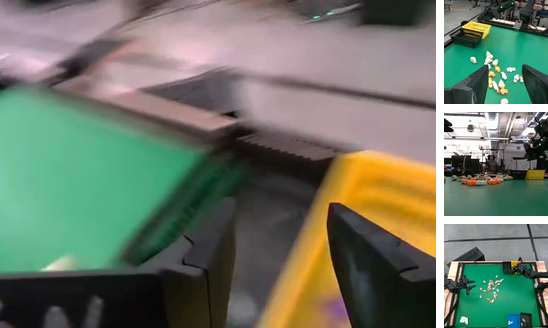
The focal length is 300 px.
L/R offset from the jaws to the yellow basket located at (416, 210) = right by 4.0in
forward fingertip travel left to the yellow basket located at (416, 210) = 3.3in
